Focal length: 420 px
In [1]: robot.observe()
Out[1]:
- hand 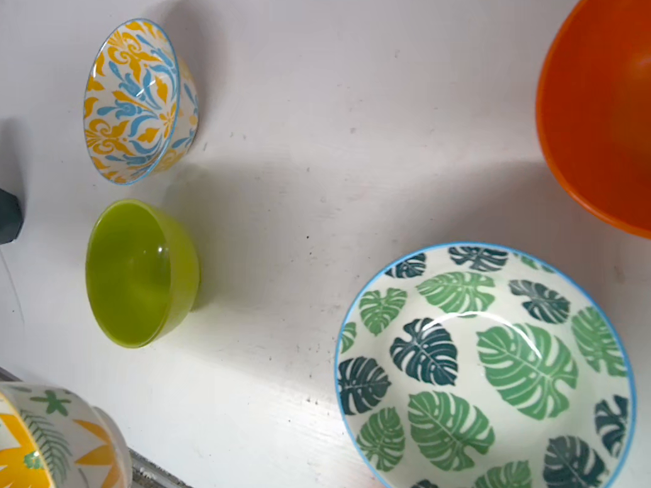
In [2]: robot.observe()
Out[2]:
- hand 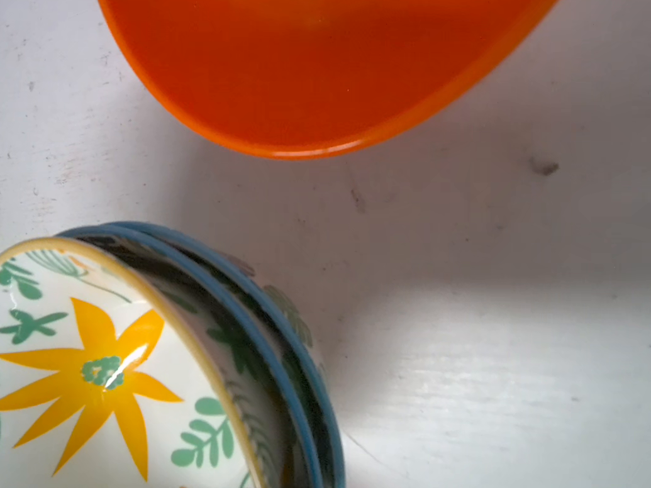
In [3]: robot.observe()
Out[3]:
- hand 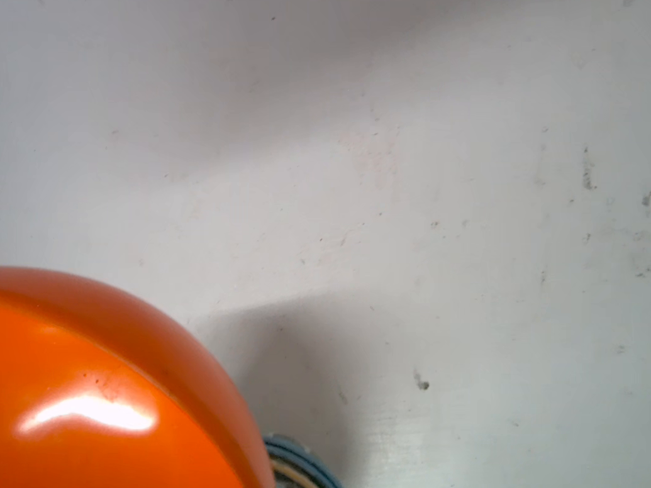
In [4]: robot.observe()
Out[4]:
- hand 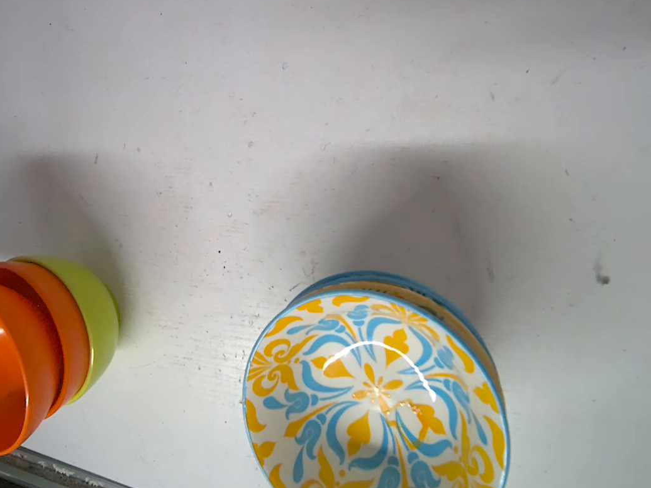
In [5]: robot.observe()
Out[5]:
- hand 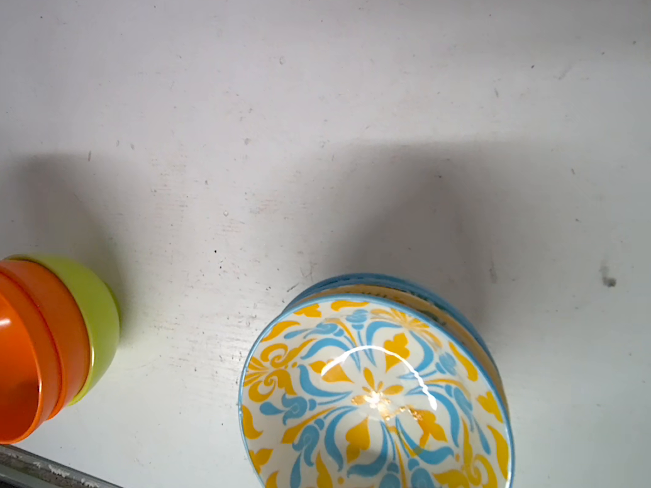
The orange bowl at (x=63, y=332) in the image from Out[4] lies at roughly 25.7 cm from the camera.
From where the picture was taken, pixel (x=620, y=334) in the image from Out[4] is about 24.8 cm away.
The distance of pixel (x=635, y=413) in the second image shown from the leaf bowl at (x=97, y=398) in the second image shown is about 17.0 cm.
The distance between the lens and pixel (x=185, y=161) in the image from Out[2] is 16.7 cm.
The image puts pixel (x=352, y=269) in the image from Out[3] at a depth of 27.9 cm.
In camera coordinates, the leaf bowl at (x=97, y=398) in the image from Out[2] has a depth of 14.1 cm.
